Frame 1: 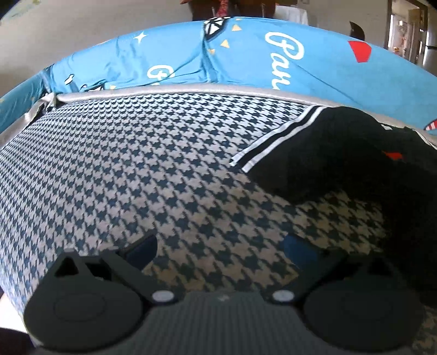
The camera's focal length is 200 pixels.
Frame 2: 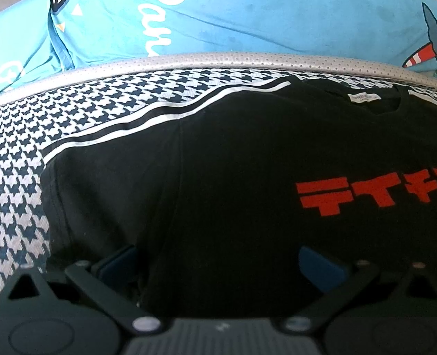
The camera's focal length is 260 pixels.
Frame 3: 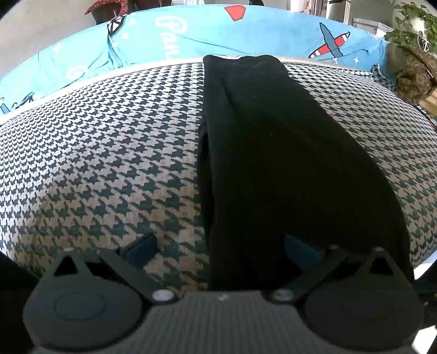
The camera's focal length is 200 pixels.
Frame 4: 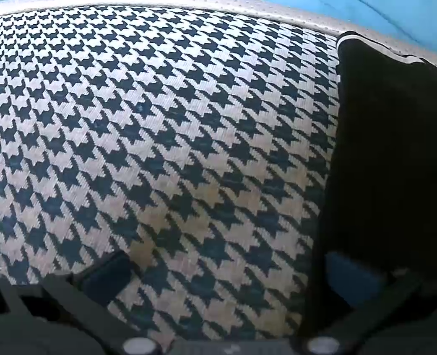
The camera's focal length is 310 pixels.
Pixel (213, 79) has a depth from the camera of 9.1 inches.
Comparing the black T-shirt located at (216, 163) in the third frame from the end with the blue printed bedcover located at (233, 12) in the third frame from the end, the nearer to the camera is the black T-shirt.
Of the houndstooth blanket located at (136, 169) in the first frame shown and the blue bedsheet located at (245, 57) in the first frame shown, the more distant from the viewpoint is the blue bedsheet.
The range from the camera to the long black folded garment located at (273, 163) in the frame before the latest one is 7.1 inches.
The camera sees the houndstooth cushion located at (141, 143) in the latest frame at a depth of 7.5 inches.
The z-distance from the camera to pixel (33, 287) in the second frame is 2.8 inches.
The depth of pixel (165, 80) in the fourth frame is 8.9 inches.
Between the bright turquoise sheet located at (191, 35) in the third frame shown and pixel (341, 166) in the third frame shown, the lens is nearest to pixel (341, 166) in the third frame shown.
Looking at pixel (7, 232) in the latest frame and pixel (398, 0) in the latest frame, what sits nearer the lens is pixel (7, 232) in the latest frame.
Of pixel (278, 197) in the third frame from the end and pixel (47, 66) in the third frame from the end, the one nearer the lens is pixel (278, 197) in the third frame from the end.
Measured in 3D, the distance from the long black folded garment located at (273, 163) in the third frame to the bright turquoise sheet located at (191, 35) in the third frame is 19.0 inches.
